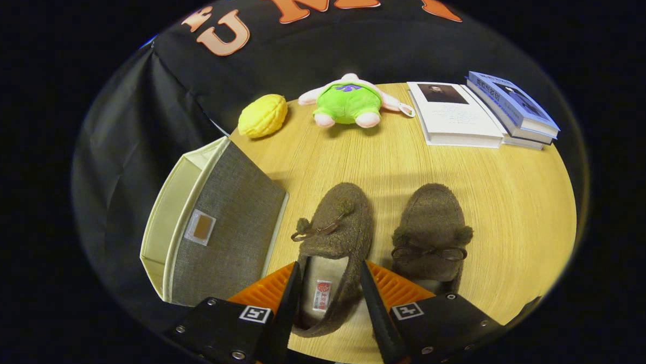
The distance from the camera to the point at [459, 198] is 212mm.
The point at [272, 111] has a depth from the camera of 456mm.
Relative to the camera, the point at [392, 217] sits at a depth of 242mm.
